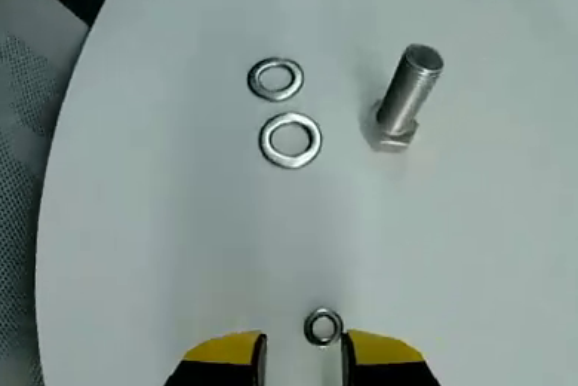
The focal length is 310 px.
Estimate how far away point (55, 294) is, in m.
0.15
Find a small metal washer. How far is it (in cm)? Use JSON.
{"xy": [274, 94], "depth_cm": 18.8}
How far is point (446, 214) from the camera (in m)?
0.16
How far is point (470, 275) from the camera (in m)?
0.15
